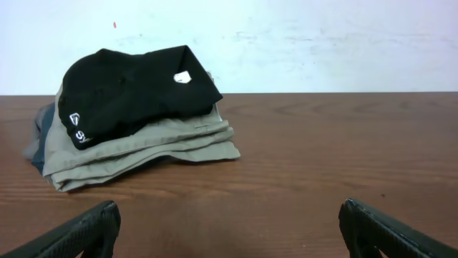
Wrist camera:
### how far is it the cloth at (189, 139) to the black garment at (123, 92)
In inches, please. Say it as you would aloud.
five inches

